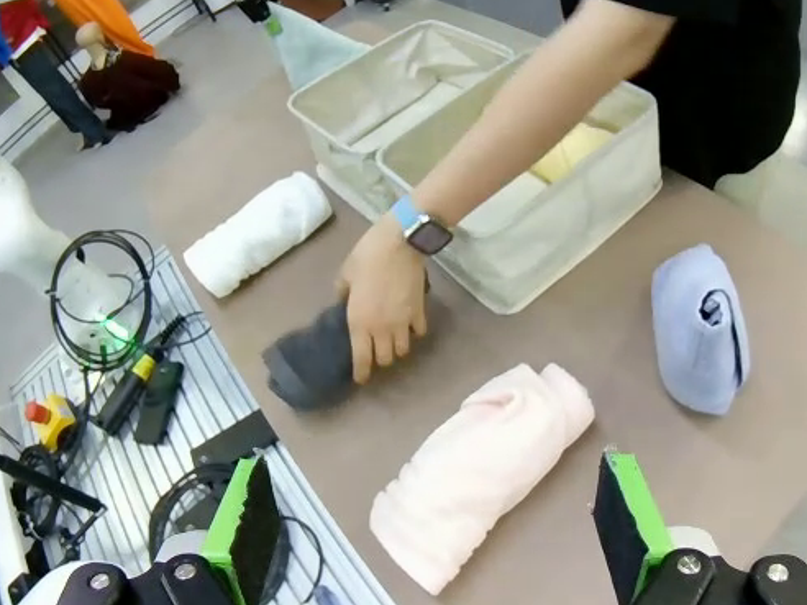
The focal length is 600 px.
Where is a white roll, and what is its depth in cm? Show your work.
Location: (289, 210)
Edges: (197, 277), (321, 188)
Apparent size = √((321 - 197)² + (277 - 188)²) = 153 px
Real size ≈ 21.1 cm
Depth = focal length × real size / apparent size = 600 × 21.1 / 153 = 82.7 cm
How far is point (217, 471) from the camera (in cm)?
80.3
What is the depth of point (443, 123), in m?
0.732
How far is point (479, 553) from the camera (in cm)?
53.3
